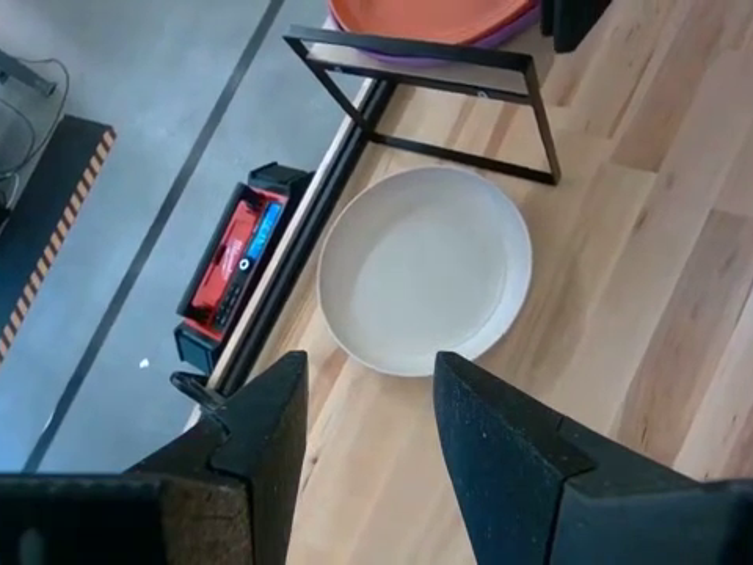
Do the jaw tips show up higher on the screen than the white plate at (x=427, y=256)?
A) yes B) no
B
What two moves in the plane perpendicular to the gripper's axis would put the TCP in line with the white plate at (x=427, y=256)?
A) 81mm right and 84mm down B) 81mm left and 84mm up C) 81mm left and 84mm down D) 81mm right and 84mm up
A
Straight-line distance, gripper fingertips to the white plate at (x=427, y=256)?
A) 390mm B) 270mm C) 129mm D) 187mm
A
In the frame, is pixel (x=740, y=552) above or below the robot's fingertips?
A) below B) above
A
